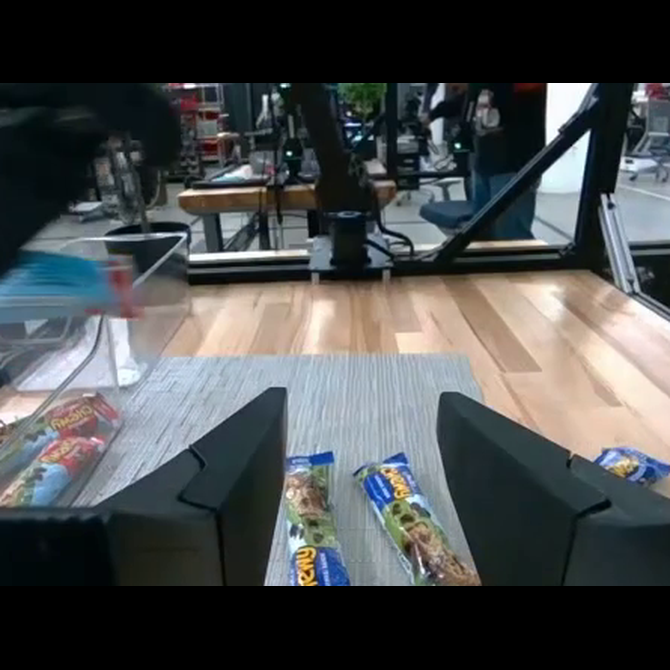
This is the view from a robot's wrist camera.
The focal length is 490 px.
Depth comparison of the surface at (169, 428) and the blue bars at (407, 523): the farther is the surface at (169, 428).
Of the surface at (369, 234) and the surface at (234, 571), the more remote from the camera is the surface at (369, 234).
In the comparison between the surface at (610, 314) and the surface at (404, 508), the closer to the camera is the surface at (404, 508).
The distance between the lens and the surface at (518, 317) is 590 millimeters.
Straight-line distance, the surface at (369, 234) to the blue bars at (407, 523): 585 millimeters.
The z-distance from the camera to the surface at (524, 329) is 558 millimeters.
